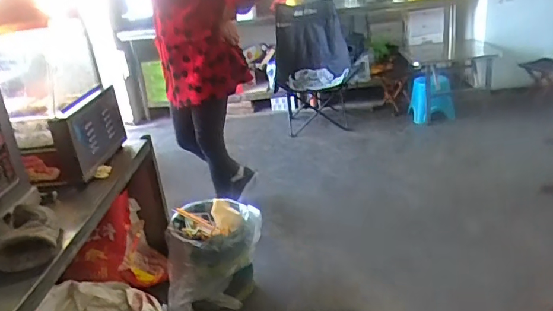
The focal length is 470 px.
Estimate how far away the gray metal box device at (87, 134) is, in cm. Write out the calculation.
Opposite edges: (111, 86), (68, 182)
Physical size: about 31.2 cm
Size in the image = sqrt((111 - 68)^2 + (182 - 86)^2) = 105 px
Depth = focal length * physical size / size in the image = 470 * 31.2 / 105 = 139.7 cm
